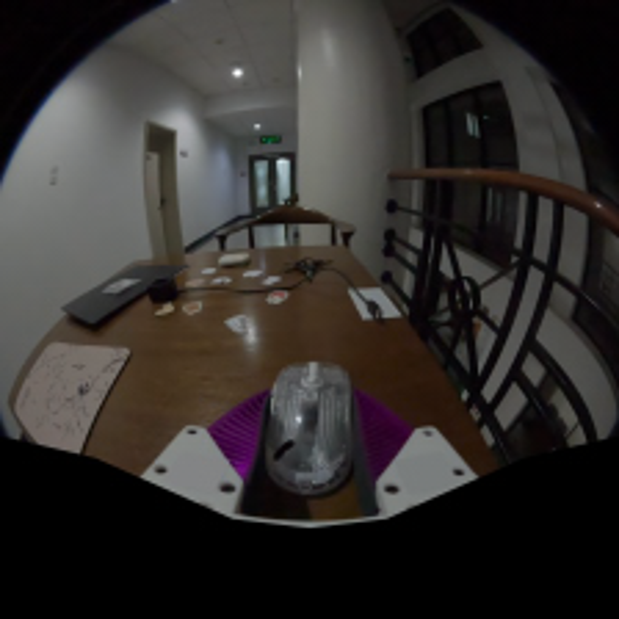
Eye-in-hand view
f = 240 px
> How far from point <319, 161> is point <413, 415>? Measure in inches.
Roughly 63.1 in.
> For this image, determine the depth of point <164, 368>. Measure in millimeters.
Roughly 231 mm.
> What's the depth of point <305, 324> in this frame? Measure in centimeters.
Roughly 31.8 cm.
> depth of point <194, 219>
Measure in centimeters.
Roughly 375.1 cm.
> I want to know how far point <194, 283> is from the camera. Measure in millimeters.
Roughly 452 mm.
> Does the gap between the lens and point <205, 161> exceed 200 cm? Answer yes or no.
Yes.
